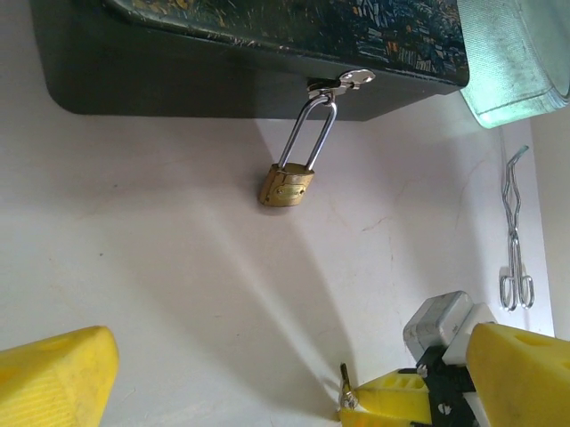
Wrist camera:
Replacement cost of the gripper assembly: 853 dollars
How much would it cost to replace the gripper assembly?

853 dollars

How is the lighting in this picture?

The light is uneven and a bit dim, with soft shadows stretching across the pale surface.

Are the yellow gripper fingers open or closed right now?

Open, with a wide gap

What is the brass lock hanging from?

It hangs from the metal latch on the front of the dark box.

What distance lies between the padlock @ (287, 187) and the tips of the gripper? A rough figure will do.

About 13 centimetres.

